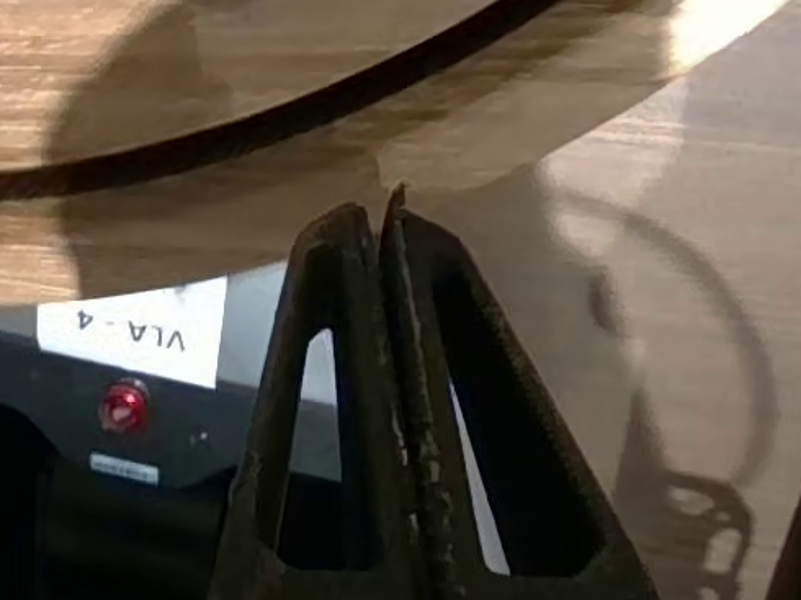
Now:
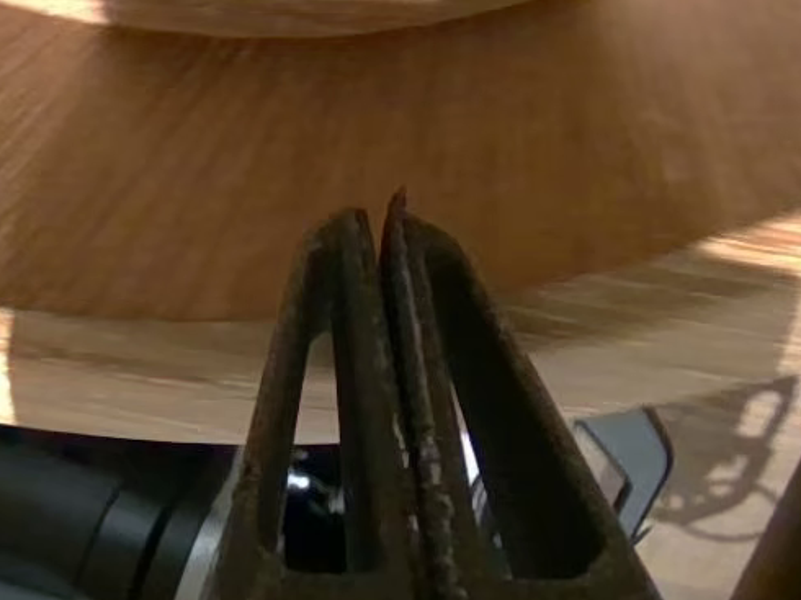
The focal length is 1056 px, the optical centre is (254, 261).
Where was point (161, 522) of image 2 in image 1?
out of view
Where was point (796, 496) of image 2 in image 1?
out of view
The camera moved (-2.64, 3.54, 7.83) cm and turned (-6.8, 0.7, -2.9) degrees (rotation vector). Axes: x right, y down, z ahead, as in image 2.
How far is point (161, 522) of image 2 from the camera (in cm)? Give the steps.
Same point in image 1: out of view, so can't triangulate
Depth ≈ 42.1 cm
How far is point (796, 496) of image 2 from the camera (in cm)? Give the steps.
Same point in image 1: out of view, so can't triangulate
Depth ≈ 82.7 cm
